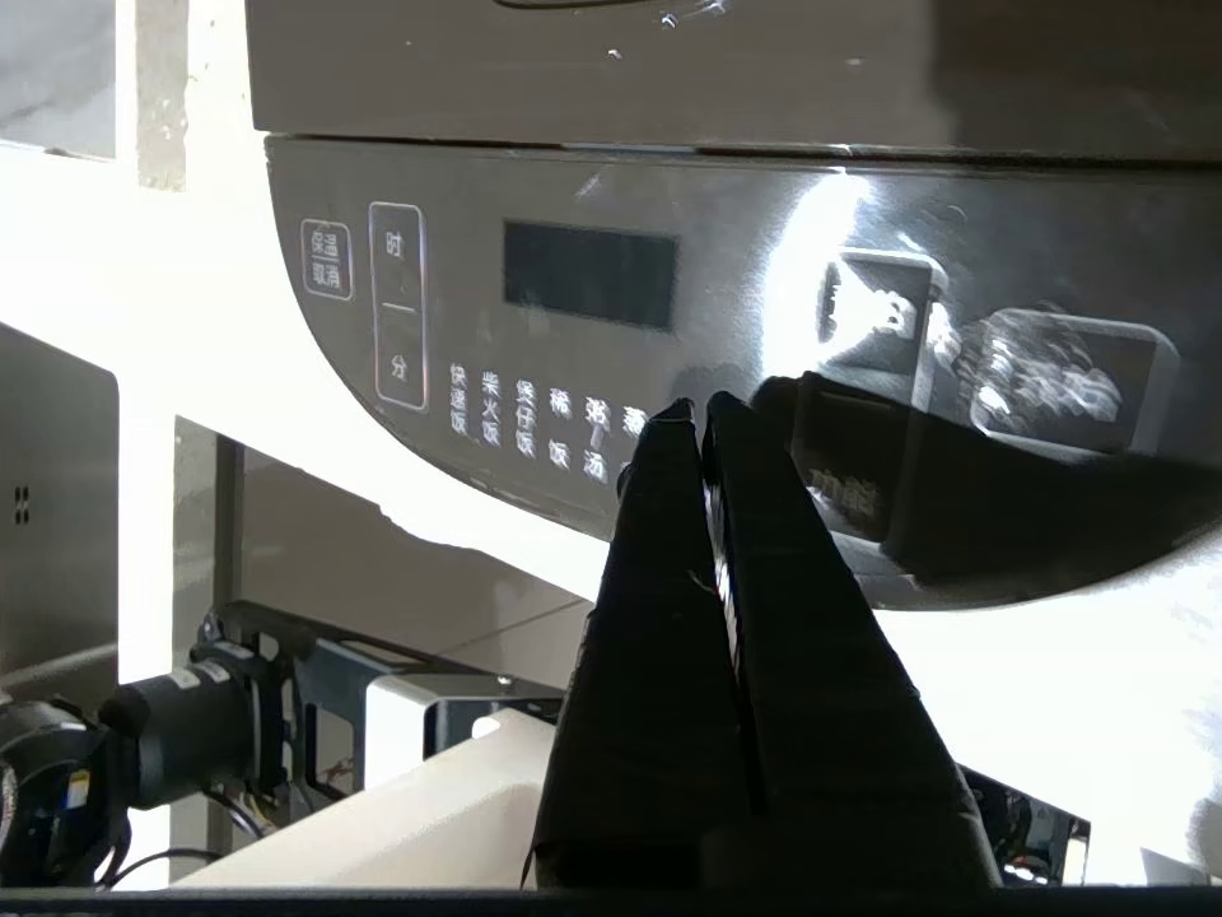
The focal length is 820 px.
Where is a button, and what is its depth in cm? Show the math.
Position in the image: (401, 335)
Edge pixels: (400, 306), (400, 405)
Size in pixels = 405 − 306 = 99 px
True size ≈ 2.4 cm
Depth = focal length × true size ÷ size in pixels = 820 × 2.4 ÷ 99 = 19.9 cm
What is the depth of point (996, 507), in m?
0.12
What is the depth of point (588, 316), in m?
0.15
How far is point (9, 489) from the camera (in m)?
1.03
